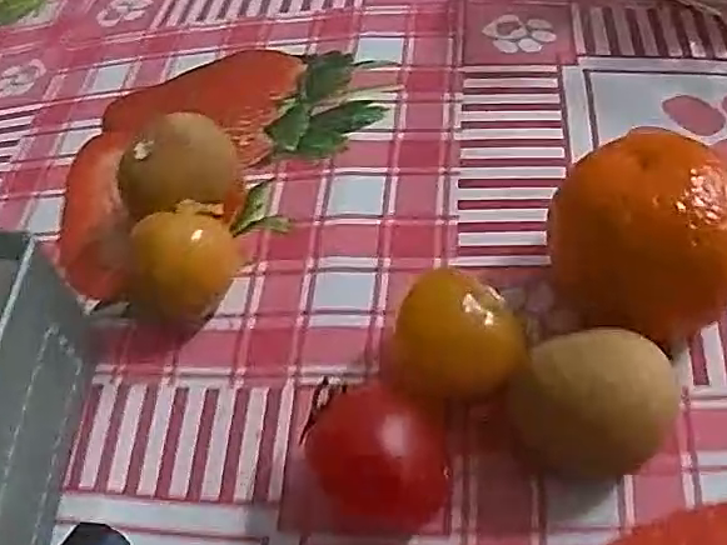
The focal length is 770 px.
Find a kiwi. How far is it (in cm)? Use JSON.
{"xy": [594, 403], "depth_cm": 12.0}
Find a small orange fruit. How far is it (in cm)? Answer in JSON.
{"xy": [457, 334], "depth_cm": 13.0}
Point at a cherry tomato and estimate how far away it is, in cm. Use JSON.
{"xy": [379, 456], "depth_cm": 11.8}
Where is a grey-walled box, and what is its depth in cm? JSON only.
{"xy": [10, 444], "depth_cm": 11.7}
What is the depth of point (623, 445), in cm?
12.2
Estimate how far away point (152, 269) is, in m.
0.145
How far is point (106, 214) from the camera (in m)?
0.178
